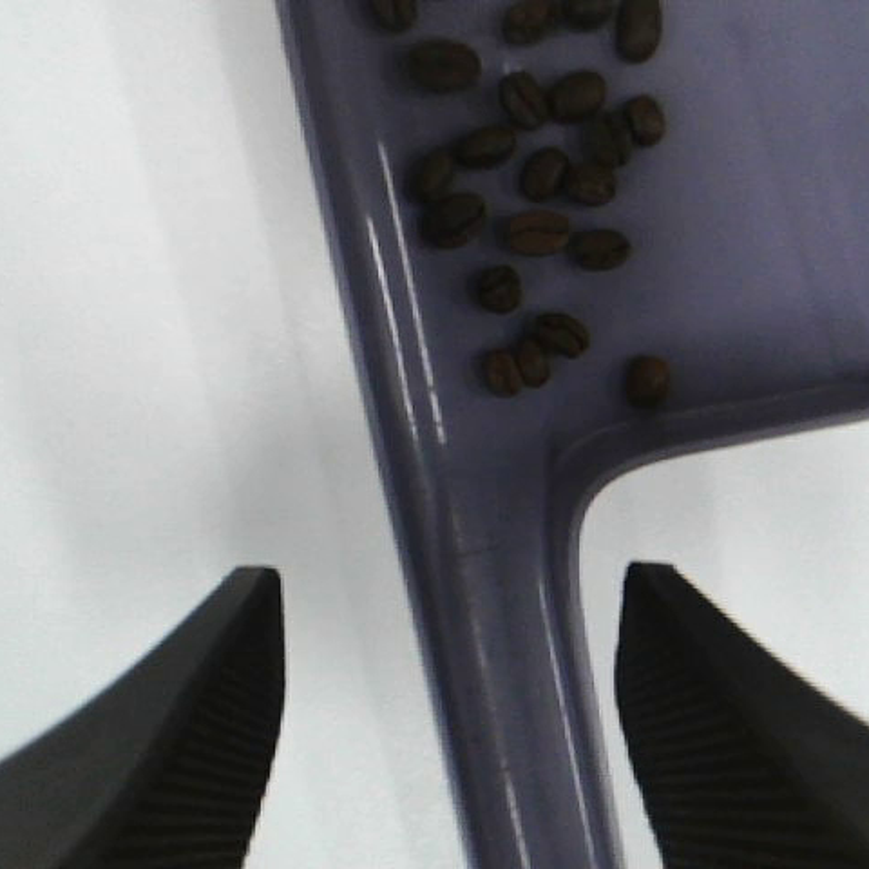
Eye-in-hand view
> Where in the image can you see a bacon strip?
I'd need a view that shows the bacon strip, and this one doesn't.
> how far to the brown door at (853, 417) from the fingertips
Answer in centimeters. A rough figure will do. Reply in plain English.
I'd need a view that shows the brown door, and this one doesn't.
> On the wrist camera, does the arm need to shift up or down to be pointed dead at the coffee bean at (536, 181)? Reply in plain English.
Should be up.
